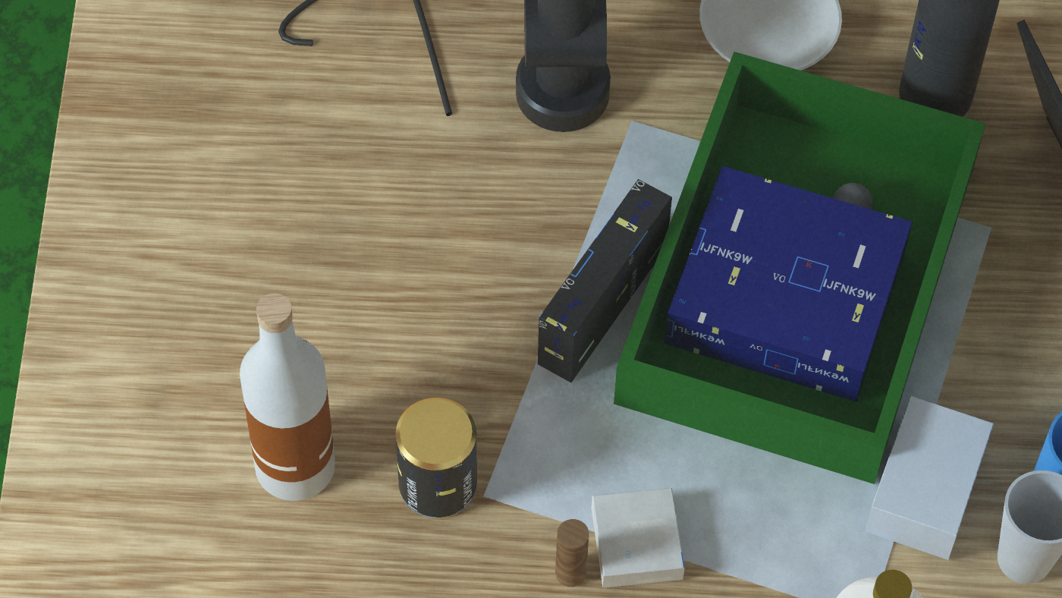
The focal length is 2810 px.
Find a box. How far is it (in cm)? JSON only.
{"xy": [787, 283], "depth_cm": 269.9}
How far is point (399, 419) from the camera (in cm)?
257.6
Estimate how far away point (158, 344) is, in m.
2.732
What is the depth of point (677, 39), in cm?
291.8
